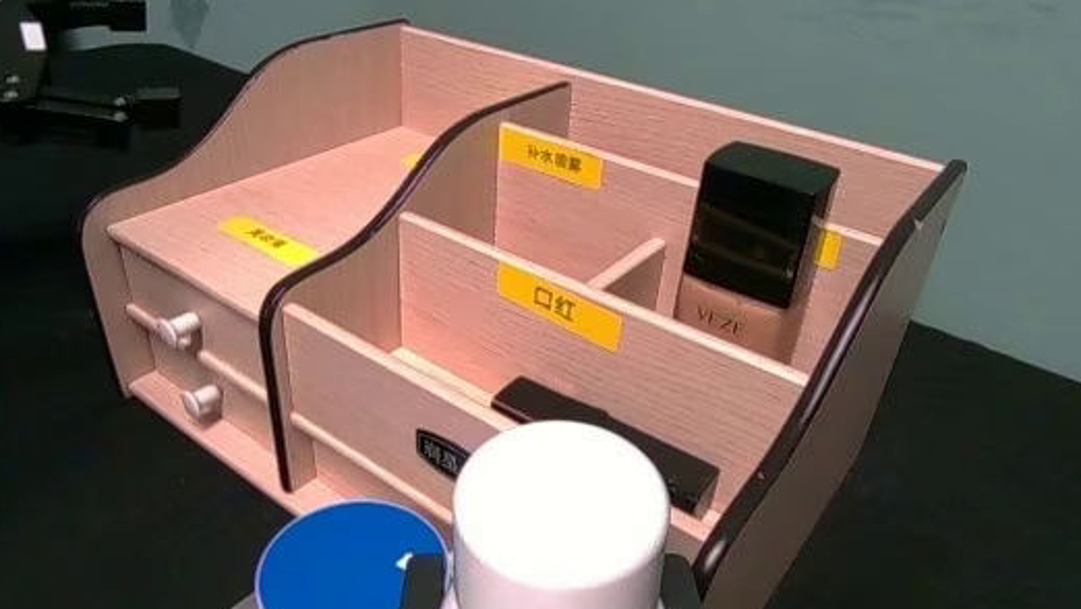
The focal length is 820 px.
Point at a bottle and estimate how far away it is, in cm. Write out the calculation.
Location: (761, 206)
Opposite edges: (690, 234), (813, 263)
Span in the image = sqrt((813 - 690)**2 + (263 - 234)**2) = 126 px
True span ~ 4.0 cm
Depth = focal length * true span / span in the image = 820 * 4.0 / 126 = 26.0 cm
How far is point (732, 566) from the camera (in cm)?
20.4
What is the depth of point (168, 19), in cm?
88.4
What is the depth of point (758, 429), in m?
0.246
